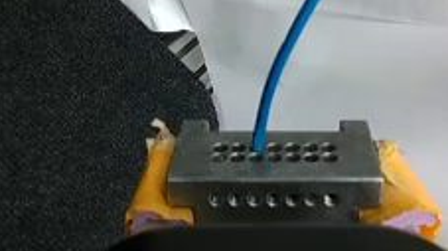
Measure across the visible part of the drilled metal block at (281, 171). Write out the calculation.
Actual size ≈ 4.1 cm
Edge pixels: (170, 171), (379, 171)
Size in the image = 379 − 170 = 209 px
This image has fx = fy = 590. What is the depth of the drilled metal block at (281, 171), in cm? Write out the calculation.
Distance from the camera = focal length × actual size / size in the image = 590 × 4.1 / 209 = 11.6 cm
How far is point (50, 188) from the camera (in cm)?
39.9
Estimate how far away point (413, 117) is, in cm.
39.0
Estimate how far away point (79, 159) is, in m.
0.418
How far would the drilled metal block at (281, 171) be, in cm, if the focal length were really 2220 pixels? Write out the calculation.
Distance from the camera = focal length × actual size / size in the image = 2220 × 4.1 / 209 = 43.6 cm
